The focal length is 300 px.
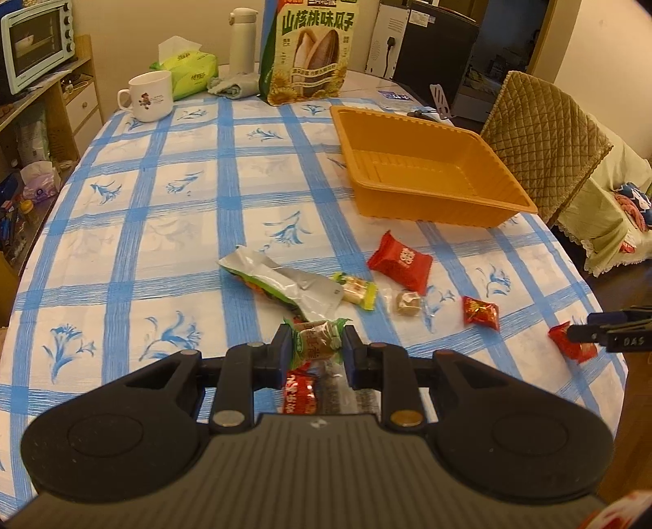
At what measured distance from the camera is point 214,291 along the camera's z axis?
26.7cm

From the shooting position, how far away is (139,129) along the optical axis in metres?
0.45

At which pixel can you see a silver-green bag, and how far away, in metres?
[281,285], 0.258 metres

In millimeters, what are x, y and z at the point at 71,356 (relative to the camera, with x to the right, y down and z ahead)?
(-223, 89, 196)

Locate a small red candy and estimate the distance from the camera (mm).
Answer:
(481, 312), 273 mm

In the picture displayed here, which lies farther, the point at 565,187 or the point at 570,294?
the point at 565,187

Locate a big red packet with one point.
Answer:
(401, 260)

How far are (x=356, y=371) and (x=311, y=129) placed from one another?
479 mm

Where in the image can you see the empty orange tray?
(428, 209)

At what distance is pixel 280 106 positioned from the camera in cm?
55.3

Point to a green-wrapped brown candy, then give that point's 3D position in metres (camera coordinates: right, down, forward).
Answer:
(316, 344), at (-0.001, 0.042, 0.144)

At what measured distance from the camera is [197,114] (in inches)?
19.64

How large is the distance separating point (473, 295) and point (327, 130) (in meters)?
0.37

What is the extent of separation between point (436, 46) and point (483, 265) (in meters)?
0.95

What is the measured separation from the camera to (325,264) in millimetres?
306

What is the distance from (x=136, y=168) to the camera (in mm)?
371

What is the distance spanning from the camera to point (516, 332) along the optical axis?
28.1 centimetres

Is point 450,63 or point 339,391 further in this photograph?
point 450,63

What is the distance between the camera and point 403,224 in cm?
36.5

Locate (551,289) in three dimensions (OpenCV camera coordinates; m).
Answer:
(0.330, 0.045, 0.334)

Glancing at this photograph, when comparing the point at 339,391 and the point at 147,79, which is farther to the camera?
the point at 147,79

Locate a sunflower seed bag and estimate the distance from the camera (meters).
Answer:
[308,53], 0.494 meters
